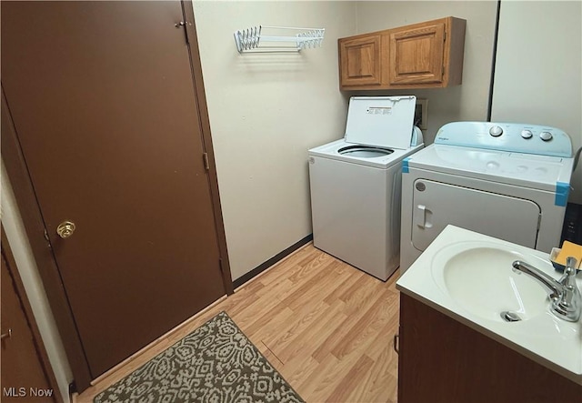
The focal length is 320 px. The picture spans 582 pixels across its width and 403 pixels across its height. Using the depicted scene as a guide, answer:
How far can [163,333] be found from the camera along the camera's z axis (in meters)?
1.98

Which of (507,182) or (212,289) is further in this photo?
(212,289)

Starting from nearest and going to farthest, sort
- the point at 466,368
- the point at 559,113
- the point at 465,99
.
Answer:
the point at 466,368 < the point at 559,113 < the point at 465,99

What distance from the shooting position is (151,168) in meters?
1.71

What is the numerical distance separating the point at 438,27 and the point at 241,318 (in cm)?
225

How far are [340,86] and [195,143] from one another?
1.44 metres

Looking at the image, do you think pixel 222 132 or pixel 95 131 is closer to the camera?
pixel 95 131

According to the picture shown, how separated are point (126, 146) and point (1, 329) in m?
0.92

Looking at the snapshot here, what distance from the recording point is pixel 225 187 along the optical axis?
83.0 inches

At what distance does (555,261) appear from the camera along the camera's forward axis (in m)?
1.02

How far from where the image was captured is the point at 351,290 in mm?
2273

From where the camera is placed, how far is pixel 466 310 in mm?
907

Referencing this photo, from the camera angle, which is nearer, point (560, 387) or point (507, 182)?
point (560, 387)

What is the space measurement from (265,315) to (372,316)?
0.70 m

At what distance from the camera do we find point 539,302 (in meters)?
1.00

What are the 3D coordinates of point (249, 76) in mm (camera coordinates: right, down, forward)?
(-271, -815, 2061)

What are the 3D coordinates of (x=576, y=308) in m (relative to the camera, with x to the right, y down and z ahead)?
(0.78, 0.29, 0.86)

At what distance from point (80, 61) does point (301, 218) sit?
6.14 ft

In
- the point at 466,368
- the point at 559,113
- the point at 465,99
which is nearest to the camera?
the point at 466,368

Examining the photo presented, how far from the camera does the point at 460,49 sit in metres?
2.14

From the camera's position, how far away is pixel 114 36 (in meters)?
1.46

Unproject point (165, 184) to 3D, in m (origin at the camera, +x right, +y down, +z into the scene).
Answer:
(-0.71, -0.10, 1.78)

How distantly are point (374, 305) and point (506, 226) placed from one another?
92cm
